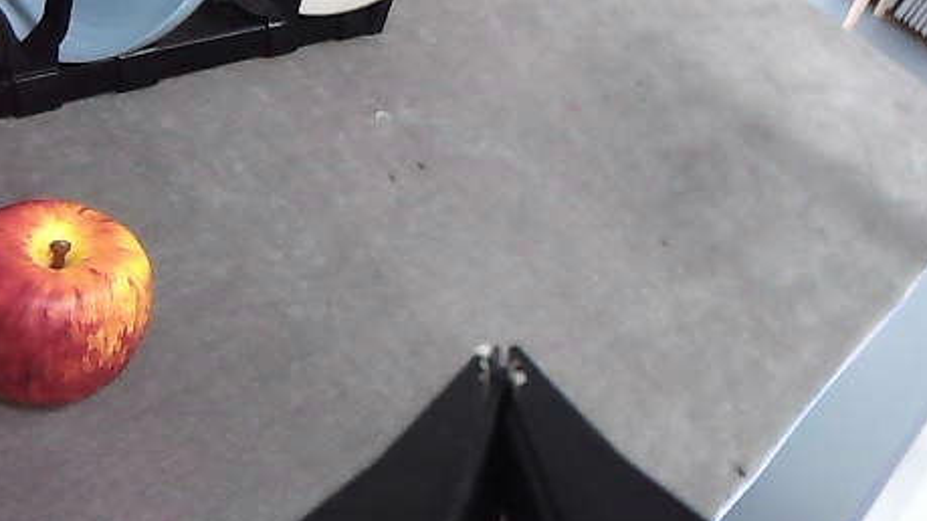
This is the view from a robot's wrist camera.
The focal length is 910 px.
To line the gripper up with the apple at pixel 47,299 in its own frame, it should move 16 centimetres left and 8 centimetres down.
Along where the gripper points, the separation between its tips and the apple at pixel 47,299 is 19 centimetres.
